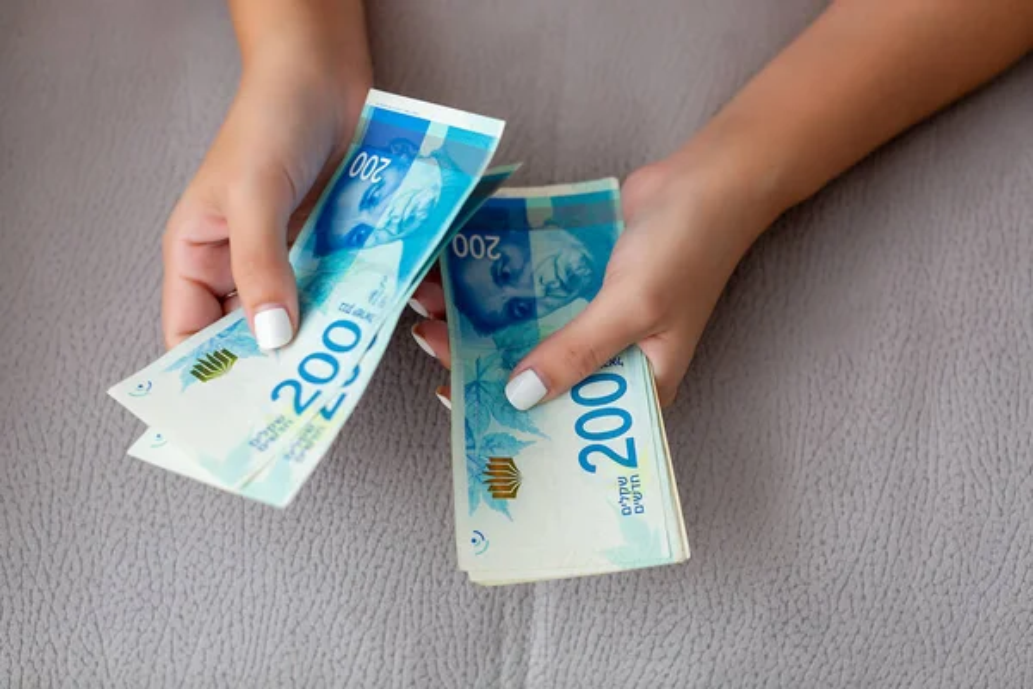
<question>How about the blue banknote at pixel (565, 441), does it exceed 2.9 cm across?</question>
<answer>yes</answer>
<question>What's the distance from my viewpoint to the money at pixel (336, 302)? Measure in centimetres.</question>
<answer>Roughly 48.8 cm from the viewpoint.</answer>
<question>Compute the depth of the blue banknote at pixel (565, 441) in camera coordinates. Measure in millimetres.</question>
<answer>Depth: 497 mm.</answer>
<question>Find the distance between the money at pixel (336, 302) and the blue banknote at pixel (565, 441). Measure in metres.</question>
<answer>approx 0.092 m</answer>
